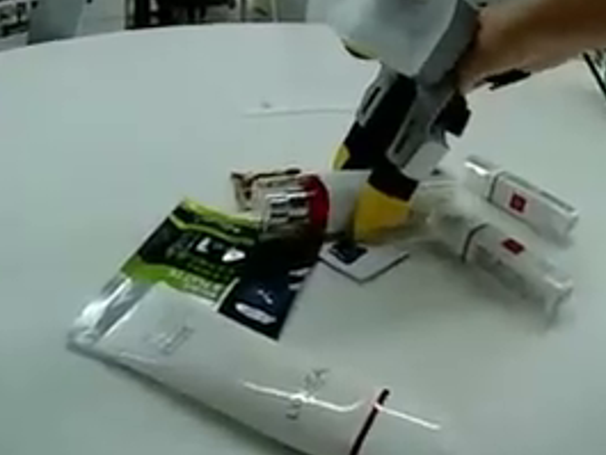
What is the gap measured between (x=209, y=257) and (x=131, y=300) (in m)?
0.07

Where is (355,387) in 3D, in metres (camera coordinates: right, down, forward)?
(0.024, 0.074, 0.215)

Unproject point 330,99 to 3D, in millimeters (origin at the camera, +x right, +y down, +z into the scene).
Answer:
(34, -173, 636)

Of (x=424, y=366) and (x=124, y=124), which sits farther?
(x=124, y=124)

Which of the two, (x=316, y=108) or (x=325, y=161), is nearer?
(x=325, y=161)

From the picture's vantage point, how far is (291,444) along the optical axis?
206 millimetres

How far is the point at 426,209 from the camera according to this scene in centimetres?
37.7

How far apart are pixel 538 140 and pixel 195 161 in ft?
1.52

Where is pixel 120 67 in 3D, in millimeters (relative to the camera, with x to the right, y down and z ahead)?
(-307, -269, 733)

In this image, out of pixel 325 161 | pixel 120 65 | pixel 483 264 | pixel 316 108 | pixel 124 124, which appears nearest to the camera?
pixel 483 264

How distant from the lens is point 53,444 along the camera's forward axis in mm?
201

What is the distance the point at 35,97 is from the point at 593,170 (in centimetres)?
78.8

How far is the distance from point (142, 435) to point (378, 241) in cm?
22.5

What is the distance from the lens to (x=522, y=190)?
0.41 metres

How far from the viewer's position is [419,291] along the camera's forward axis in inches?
12.64

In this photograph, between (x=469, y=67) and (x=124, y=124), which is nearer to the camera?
(x=469, y=67)

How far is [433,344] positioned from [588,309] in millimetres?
143

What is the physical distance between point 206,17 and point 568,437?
3.58 m

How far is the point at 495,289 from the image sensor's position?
12.94 inches

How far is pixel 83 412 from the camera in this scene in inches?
8.65

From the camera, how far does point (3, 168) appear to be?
1.423ft

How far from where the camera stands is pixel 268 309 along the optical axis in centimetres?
29.3

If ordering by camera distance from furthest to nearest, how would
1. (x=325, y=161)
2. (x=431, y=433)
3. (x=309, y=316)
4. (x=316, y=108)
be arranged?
(x=316, y=108)
(x=325, y=161)
(x=309, y=316)
(x=431, y=433)
